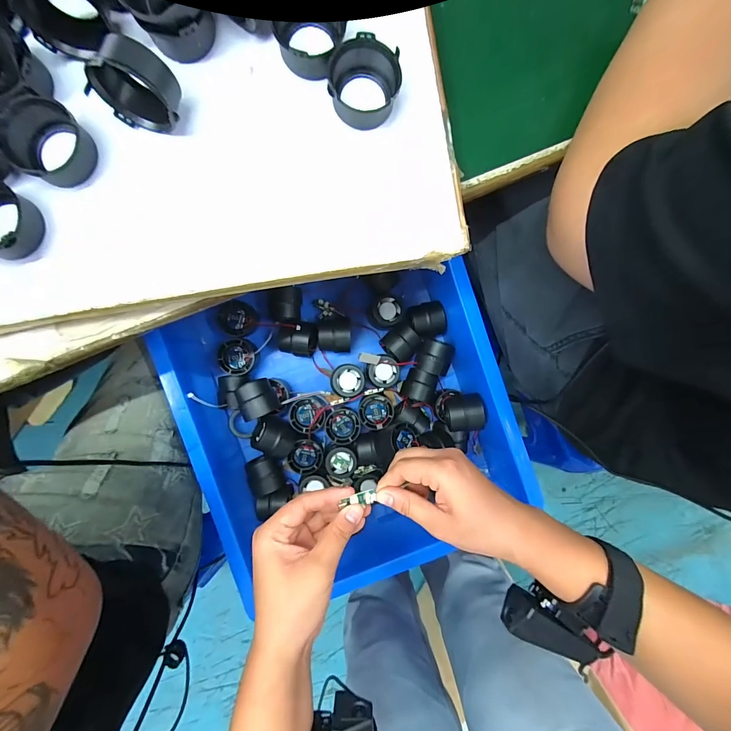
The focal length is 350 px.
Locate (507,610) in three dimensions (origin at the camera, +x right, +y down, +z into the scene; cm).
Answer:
(11.6, 19.9, 28.4)

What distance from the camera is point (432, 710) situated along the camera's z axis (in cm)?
44.5

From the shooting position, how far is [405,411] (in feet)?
1.74

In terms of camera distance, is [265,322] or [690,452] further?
[265,322]

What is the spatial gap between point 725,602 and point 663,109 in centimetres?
167.3

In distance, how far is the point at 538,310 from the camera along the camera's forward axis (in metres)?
0.42

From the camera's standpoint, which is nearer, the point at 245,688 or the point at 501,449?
the point at 245,688

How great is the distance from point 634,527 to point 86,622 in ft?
4.74

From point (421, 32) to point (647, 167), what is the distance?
0.20 meters

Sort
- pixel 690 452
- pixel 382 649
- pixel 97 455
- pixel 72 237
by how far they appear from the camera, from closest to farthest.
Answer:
pixel 72 237
pixel 690 452
pixel 97 455
pixel 382 649

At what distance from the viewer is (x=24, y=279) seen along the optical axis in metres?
0.27

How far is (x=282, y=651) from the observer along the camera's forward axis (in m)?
0.23

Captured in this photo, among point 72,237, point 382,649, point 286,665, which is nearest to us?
point 286,665

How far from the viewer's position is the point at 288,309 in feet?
1.73

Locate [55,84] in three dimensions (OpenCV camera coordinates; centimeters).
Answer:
(-23.2, -21.0, 26.6)

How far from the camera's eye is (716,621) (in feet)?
0.77

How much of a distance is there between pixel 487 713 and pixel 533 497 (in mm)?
263

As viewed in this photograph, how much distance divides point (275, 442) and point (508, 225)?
41.4 centimetres

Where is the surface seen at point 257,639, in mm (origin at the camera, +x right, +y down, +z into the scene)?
(-75, 191, 245)

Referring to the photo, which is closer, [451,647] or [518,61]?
[518,61]

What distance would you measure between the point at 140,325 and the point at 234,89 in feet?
0.67

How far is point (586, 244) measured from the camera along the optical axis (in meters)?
0.27

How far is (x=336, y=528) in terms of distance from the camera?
0.27 m
